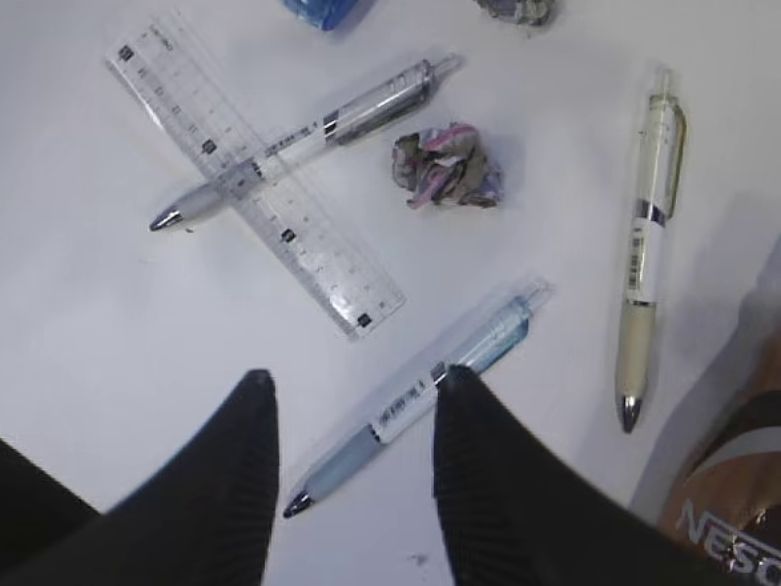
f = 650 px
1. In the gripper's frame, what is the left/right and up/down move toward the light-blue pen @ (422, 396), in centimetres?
right by 3.2 centimetres / down by 9.8 centimetres
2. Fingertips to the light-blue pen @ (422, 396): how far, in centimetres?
about 16.3 centimetres
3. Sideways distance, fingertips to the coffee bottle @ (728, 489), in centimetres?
right by 13.5 centimetres
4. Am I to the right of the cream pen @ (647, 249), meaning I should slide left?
nope
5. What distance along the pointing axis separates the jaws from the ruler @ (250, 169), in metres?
about 0.170 metres
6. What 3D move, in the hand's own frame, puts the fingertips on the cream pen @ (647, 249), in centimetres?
right by 12.2 centimetres / down by 3.7 centimetres / forward by 13.8 centimetres
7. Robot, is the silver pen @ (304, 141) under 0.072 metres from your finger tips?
nope
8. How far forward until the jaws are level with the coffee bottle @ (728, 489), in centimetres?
about 7.4 centimetres
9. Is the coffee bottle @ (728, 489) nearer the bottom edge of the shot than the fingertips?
yep
